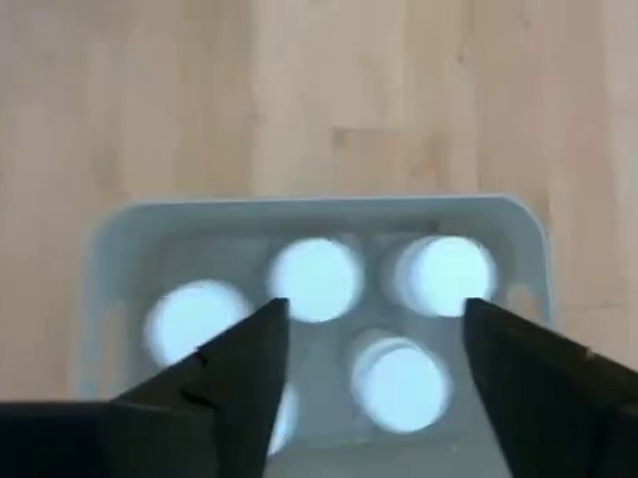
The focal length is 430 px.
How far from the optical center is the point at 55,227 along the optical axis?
8.92 inches

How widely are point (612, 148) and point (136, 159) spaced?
0.926 feet

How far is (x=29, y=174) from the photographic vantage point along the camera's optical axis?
0.23 metres

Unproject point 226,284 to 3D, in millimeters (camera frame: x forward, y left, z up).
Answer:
(233, 49, -25)

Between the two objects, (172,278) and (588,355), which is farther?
(172,278)

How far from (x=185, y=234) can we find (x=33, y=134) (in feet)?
0.31

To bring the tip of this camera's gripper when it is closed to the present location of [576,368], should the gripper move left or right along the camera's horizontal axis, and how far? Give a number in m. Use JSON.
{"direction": "right", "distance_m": 0.027}

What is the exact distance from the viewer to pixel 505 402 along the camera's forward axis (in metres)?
0.08

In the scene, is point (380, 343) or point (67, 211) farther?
point (67, 211)

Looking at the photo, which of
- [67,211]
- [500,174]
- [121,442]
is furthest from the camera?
[500,174]

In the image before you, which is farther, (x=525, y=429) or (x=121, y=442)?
(x=525, y=429)

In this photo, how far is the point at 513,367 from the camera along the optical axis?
0.261 feet

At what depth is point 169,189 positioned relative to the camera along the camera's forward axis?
0.766 ft

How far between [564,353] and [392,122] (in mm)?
197

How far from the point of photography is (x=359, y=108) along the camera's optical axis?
0.809 ft

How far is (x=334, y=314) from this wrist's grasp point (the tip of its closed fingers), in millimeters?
66

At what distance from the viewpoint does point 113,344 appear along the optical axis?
0.743 ft

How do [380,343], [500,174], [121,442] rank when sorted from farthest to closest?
[500,174], [380,343], [121,442]

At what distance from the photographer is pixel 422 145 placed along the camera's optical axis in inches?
9.81

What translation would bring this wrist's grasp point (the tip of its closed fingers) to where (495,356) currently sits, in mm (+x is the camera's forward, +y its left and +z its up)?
(-22, -22, -5)

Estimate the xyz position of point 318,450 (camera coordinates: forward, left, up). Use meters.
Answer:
(0.231, 0.000, -0.114)

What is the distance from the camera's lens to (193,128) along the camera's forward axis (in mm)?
237

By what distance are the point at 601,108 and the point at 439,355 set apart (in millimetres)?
184

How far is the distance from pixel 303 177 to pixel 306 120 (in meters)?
0.03

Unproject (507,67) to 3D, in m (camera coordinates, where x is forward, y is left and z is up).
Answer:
(0.257, -0.114, 0.104)

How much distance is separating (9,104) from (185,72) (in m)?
0.09

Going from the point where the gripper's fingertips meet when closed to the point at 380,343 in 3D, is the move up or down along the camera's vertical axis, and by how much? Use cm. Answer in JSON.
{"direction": "down", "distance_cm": 2.8}
